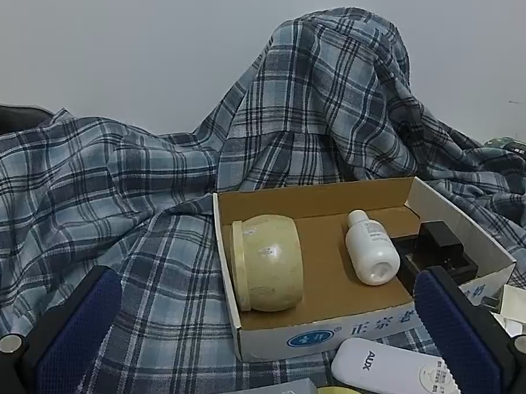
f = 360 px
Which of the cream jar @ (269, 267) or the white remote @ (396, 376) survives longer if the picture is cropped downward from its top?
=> the white remote
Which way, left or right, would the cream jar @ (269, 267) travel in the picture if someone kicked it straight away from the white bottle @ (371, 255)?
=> left
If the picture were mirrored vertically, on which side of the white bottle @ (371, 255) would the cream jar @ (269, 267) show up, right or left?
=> left
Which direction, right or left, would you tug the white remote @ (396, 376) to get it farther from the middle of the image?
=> right
